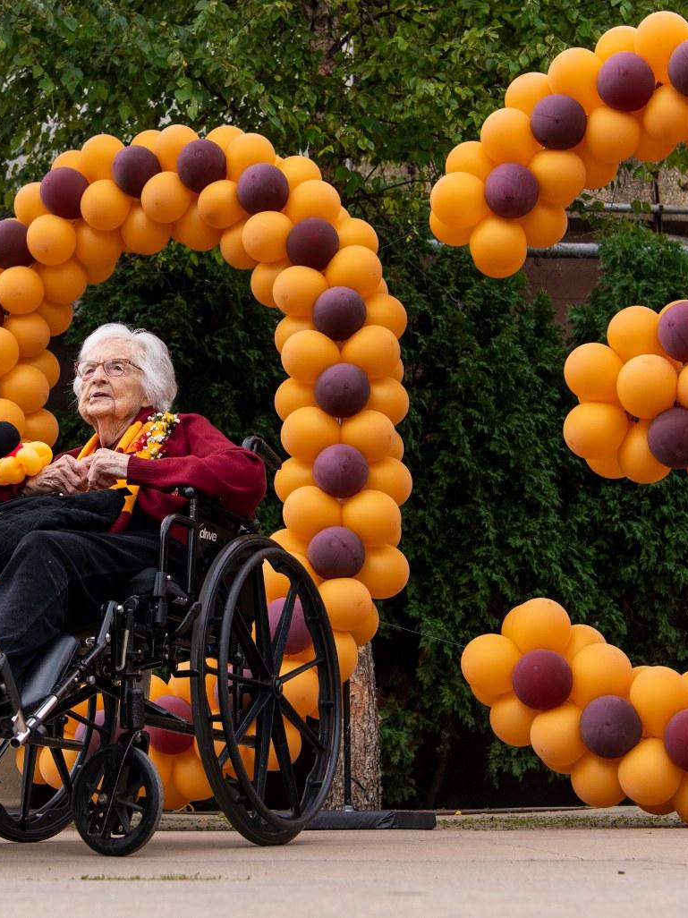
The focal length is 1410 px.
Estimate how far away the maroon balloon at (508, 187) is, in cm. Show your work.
Opposite edges: (511, 162), (511, 219)
True size ≈ 15.6 cm
Size in the image = 219 - 162 = 57 px
Depth = focal length · true size / size in the image = 1410 · 15.6 / 57 = 385.9 cm
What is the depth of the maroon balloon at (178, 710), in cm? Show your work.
Opposite edges: (170, 695), (171, 755)
True size ≈ 16.5 cm
Size in the image = √((171 - 170)² + (755 - 695)²) = 60 px
Depth = focal length · true size / size in the image = 1410 · 16.5 / 60 = 387.8 cm
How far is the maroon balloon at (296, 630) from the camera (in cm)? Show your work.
Opposite edges: (280, 597), (298, 654)
True size ≈ 15.2 cm
Size in the image = √((298 - 280)² + (654 - 597)²) = 60 px
Depth = focal length · true size / size in the image = 1410 · 15.2 / 60 = 357.2 cm
